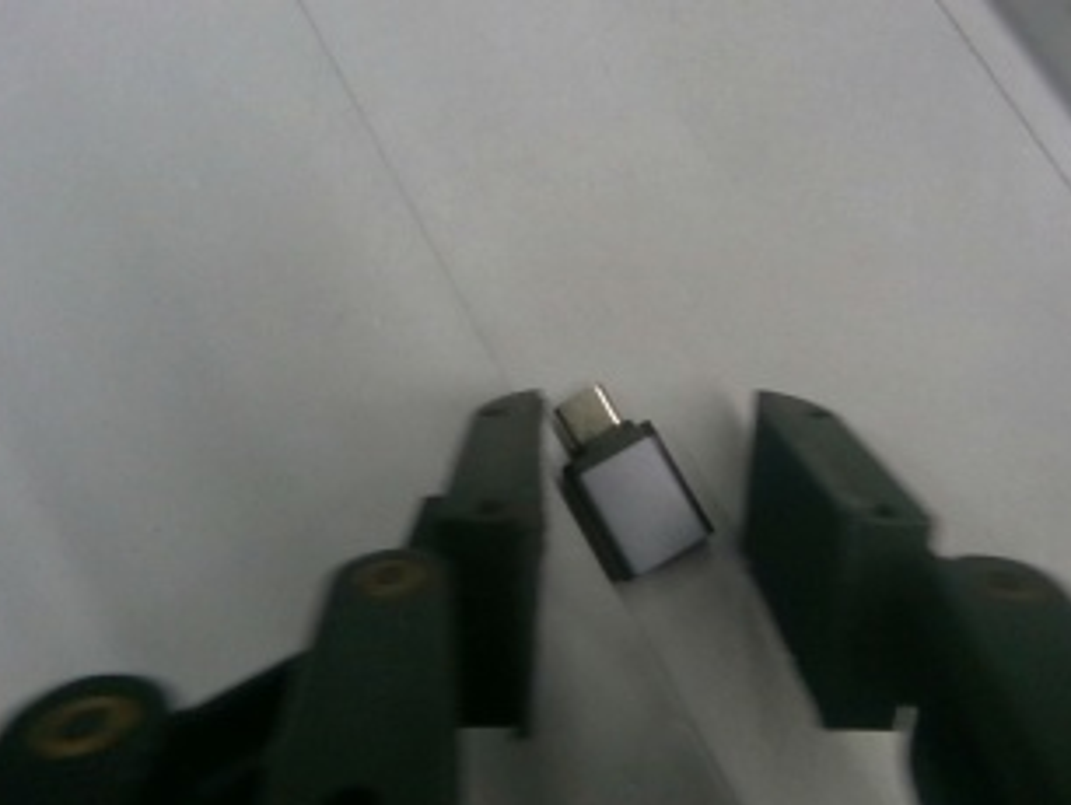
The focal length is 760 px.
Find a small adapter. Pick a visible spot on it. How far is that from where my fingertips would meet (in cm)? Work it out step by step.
Where the fingertips would meet: pixel (640, 463), depth ≈ 11.2 cm
Small adapter: pixel (635, 505), depth ≈ 10.5 cm
Ahead = object depth - fingertip depth = 10.5 - 11.2 = -0.7 cm
Right of the fingertips ≈ -0.1 cm
Down from the fingertips ≈ 0.5 cm
Total distance = sqrt(ahead^2 + right^2 + down^2) = sqrt((-0.7)^2 + (-0.1)^2 + 0.5^2) = 0.9 cm
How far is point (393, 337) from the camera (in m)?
0.117
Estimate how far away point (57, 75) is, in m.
0.125
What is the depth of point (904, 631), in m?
0.071
